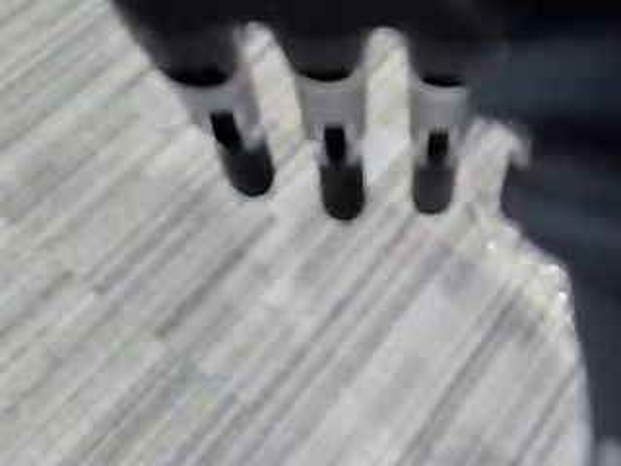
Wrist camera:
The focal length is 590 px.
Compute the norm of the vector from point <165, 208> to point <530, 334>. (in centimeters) 40.9
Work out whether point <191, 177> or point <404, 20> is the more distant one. point <191, 177>
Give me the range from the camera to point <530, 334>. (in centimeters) 61.5
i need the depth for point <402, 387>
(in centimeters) 57.4
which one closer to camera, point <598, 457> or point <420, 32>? point <598, 457>
